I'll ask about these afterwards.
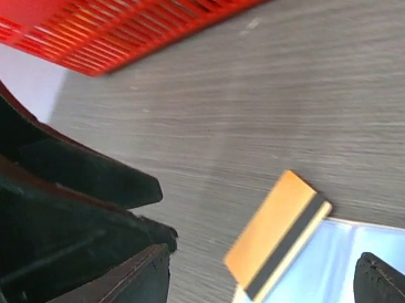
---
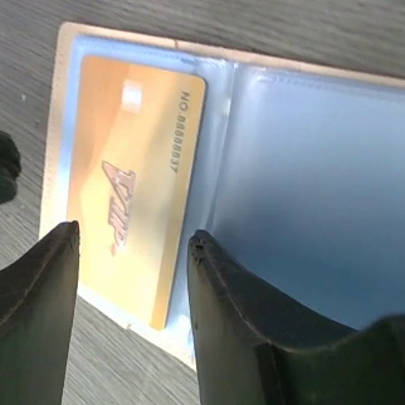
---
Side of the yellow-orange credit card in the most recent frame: left.
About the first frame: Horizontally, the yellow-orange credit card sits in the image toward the right.
